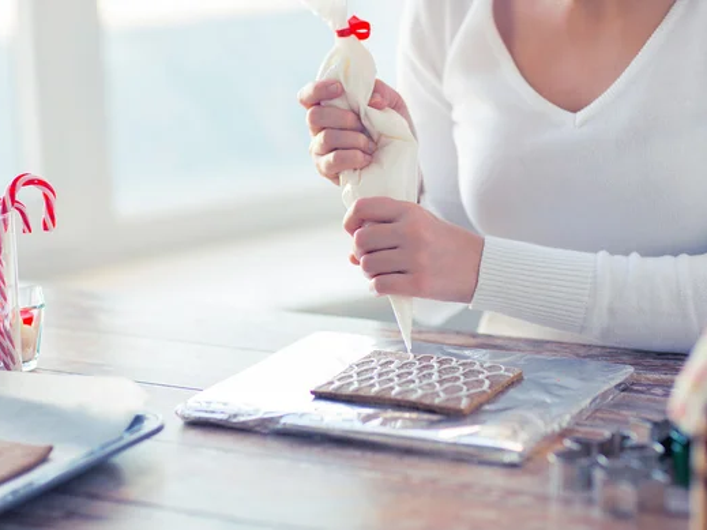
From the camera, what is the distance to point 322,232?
2.90m

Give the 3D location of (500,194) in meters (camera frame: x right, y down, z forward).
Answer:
(0.20, -0.10, 1.52)

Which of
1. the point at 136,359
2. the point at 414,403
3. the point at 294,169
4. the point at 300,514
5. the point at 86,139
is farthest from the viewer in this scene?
the point at 294,169

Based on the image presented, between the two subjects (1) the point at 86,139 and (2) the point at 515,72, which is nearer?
(2) the point at 515,72

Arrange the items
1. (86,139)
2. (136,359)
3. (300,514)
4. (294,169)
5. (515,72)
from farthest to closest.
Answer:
1. (294,169)
2. (86,139)
3. (515,72)
4. (136,359)
5. (300,514)

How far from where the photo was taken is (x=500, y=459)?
93 cm

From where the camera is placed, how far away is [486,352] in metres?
1.23

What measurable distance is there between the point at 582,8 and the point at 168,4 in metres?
1.38

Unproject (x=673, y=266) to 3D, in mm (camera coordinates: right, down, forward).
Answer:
(376, 2, 1322)

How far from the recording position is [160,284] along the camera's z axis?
252 centimetres

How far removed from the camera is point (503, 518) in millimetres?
827

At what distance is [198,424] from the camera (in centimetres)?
106

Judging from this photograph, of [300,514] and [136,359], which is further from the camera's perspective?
[136,359]

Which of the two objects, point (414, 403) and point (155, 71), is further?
point (155, 71)

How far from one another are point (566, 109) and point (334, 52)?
0.41 m

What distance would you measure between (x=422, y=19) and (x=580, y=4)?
241 mm

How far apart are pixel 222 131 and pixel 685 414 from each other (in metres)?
2.22

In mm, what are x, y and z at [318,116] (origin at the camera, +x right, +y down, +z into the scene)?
(-39, -165, 1250)

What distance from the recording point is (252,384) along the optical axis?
112 centimetres

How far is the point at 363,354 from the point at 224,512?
0.40 m

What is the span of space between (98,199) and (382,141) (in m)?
1.36

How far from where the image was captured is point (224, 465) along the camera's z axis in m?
0.95

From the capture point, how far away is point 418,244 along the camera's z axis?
1232 millimetres
